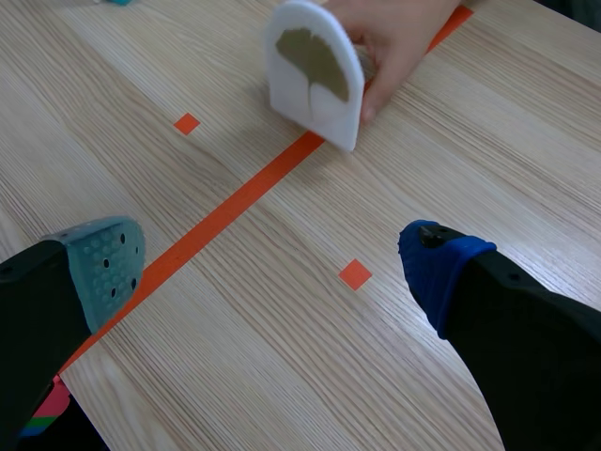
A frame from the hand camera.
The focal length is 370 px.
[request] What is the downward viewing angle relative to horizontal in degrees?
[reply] 66
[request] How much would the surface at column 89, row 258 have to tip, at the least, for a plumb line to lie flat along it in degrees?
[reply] 3
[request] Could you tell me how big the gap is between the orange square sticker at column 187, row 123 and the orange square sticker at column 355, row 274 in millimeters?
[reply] 198
